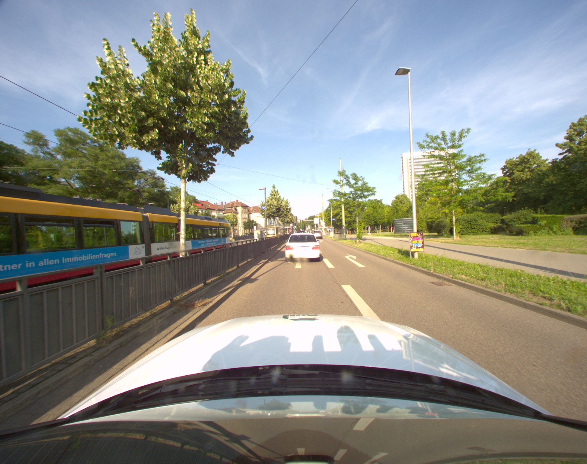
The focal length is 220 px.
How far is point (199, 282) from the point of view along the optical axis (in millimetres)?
5310

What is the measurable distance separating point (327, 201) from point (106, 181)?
24.5m

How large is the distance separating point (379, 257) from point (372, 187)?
11.4 metres

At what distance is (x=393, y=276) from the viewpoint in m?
7.42

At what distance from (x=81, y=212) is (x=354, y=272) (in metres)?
10.9

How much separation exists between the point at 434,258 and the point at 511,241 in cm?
837

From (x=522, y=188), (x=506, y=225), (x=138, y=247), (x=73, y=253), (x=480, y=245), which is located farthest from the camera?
(x=522, y=188)

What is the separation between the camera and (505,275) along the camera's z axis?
5966 mm

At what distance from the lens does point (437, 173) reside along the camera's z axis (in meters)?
18.1

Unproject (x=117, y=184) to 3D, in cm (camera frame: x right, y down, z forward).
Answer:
(-2337, -593, 2845)

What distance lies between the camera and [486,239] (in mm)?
17146

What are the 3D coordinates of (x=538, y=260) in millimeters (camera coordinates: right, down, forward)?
(8310, 1015, 7584)

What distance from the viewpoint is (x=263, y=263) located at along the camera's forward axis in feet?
33.6

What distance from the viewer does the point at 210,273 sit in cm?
592

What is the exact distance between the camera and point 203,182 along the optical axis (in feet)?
23.8

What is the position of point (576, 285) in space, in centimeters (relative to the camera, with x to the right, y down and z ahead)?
(584, 113, 460)

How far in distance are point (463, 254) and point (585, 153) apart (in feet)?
119

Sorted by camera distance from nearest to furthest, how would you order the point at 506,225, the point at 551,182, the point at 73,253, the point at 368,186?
the point at 73,253, the point at 368,186, the point at 506,225, the point at 551,182

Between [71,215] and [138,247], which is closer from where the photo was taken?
[71,215]

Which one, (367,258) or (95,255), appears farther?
(367,258)

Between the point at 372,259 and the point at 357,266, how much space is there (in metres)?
2.61

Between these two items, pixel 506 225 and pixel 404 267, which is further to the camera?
pixel 506 225

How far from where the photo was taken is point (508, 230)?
2294cm
